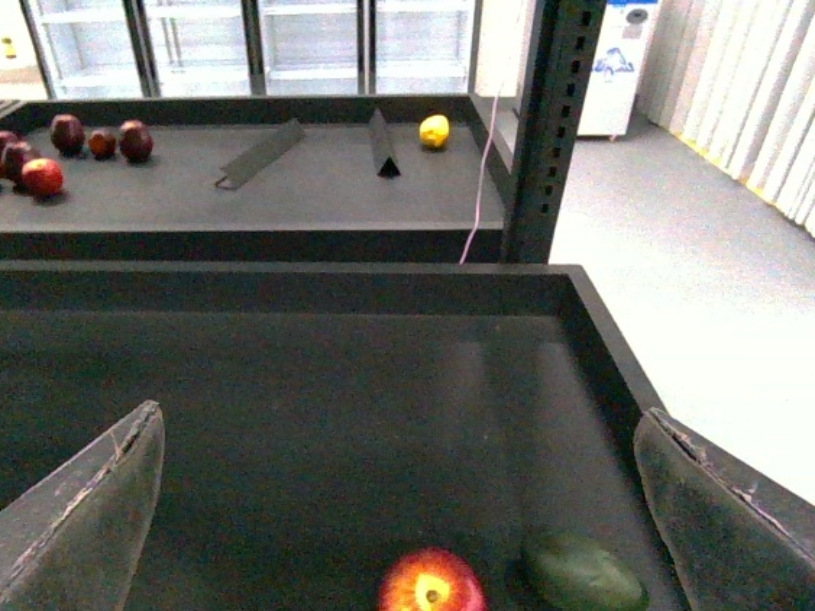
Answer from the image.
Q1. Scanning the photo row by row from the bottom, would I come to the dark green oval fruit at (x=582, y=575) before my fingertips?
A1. Yes.

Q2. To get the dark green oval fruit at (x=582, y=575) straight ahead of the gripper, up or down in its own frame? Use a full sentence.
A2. For pointing at the dark green oval fruit at (x=582, y=575), the required vertical shift in the gripper's frame is down.

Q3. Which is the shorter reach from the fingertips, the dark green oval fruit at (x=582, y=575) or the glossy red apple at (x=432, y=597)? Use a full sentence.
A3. The hand is nearer to either the dark green oval fruit at (x=582, y=575) or the glossy red apple at (x=432, y=597), and that one is the glossy red apple.

